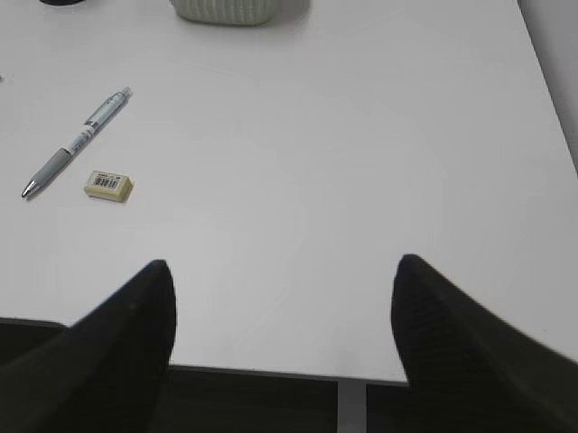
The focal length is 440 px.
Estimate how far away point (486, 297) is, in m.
0.345
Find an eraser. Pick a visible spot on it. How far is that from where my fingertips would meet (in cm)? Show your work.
Where the fingertips would meet: at (286, 292), depth: about 12.1 cm
Eraser: at (107, 185), depth: about 38.1 cm
Ahead = object depth - fingertip depth = 38.1 - 12.1 = 26.0 cm
Right of the fingertips: about -15.5 cm
Down from the fingertips: about -3.8 cm
Straight-line distance = sqrt(ahead^2 + right^2 + down^2) = sqrt(26.0^2 + (-15.5)^2 + (-3.8)^2) = 30.5 cm
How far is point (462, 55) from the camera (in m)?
0.492
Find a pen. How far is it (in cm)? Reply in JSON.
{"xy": [79, 143], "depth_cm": 41.1}
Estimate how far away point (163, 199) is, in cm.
38.8
